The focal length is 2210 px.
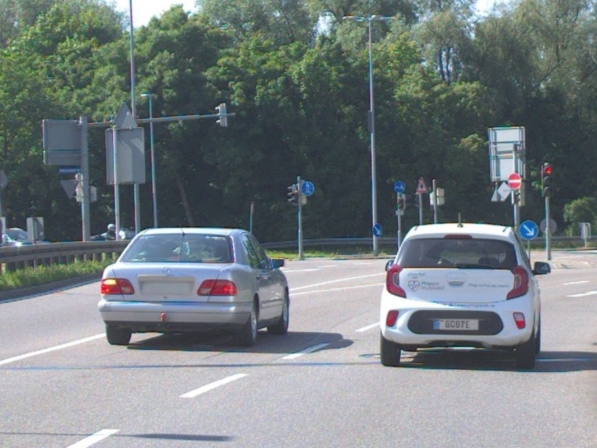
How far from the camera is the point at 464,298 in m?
22.1

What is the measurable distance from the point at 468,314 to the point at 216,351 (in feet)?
12.7

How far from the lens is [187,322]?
979 inches

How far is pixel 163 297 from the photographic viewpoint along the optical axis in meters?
25.0

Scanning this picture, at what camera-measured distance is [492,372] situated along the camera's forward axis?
22.1 m

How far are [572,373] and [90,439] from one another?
8277 millimetres

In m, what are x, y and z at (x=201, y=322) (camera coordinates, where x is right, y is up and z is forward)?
(-1.09, -1.09, 24.89)

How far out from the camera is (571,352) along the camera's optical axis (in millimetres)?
25598

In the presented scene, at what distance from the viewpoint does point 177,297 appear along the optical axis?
982 inches

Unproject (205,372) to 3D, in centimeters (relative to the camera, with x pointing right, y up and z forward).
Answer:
(-90, -143, 2147)

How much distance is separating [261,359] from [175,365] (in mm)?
1549

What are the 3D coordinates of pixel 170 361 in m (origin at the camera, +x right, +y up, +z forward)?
(-1.34, -1.43, 23.14)

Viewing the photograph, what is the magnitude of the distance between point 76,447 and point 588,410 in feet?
16.6

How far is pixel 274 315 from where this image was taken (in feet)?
86.3

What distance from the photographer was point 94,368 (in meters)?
22.0

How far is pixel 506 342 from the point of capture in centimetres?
2199
